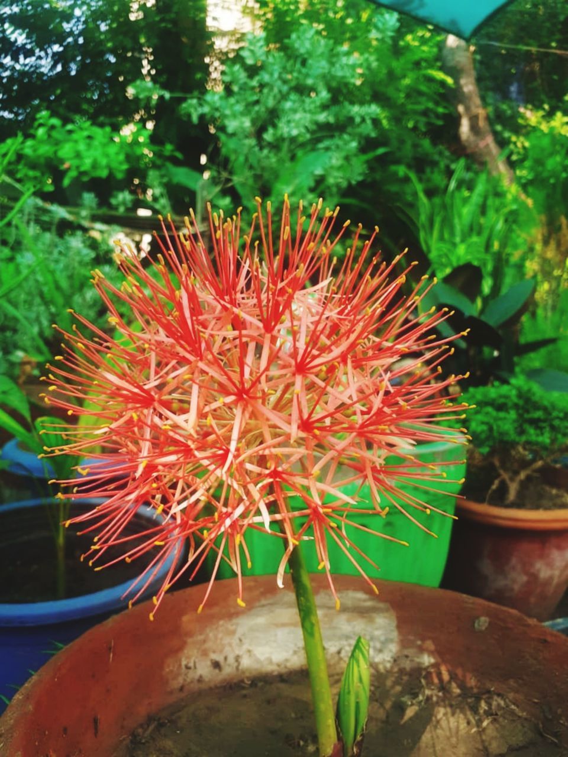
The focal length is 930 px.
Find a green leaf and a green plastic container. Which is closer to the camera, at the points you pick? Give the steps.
Green leaf: pixel (508, 303), depth ≈ 110.8 cm
Green plastic container: pixel (394, 524), depth ≈ 89.5 cm
Comparison: 89.5 < 110.8
Answer: green plastic container
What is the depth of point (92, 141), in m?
1.217
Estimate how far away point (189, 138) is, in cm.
133.7
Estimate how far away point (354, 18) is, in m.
1.424
